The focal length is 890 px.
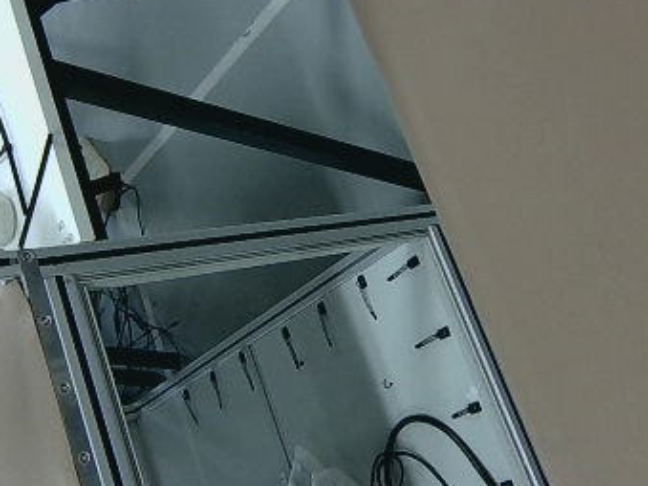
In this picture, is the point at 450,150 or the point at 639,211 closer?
the point at 639,211

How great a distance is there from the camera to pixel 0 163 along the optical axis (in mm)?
1204

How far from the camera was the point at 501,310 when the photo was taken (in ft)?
1.717

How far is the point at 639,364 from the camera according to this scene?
45.9cm

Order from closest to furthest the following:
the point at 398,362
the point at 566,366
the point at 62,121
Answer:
the point at 566,366 → the point at 62,121 → the point at 398,362

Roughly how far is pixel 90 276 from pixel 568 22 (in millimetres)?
722

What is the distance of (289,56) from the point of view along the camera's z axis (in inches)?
77.05

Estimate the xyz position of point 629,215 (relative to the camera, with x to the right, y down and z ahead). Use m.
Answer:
(0.160, -0.014, 0.459)

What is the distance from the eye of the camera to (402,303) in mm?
1633

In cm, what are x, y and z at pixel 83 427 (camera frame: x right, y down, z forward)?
(-24.9, 19.0, 93.8)

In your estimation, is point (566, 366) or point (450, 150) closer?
point (566, 366)

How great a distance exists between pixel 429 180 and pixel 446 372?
104.5cm

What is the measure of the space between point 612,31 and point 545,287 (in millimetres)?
145

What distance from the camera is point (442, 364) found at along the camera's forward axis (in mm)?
1567

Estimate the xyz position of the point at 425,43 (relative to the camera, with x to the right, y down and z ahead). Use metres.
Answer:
(0.065, -0.128, 0.562)

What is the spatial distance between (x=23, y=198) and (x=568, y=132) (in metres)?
0.845

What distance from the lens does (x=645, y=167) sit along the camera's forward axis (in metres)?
0.451

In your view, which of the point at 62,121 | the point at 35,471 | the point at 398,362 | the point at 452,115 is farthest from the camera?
the point at 398,362

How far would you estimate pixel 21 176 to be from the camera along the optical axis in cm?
115.4

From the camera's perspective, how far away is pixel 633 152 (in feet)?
1.494

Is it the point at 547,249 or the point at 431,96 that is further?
the point at 431,96

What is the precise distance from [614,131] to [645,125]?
1.8 centimetres

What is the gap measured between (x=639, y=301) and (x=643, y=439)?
71mm
